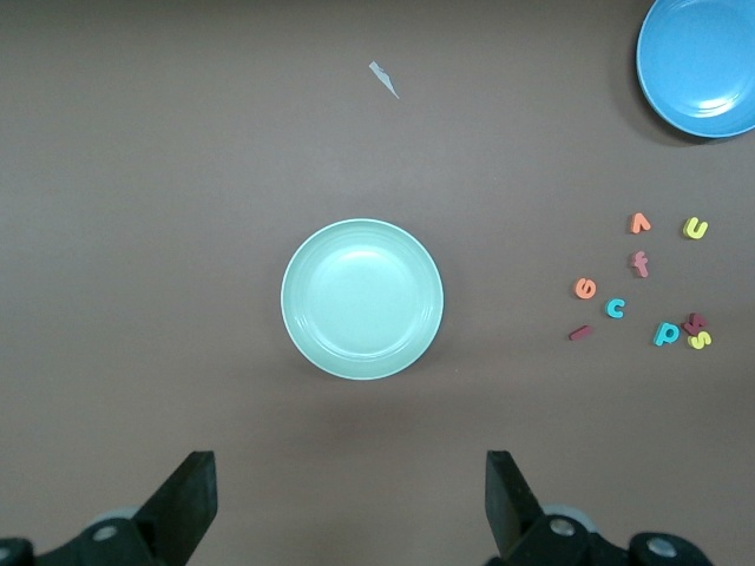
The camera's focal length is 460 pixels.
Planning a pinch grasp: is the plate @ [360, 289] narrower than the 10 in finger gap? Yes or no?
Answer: Yes
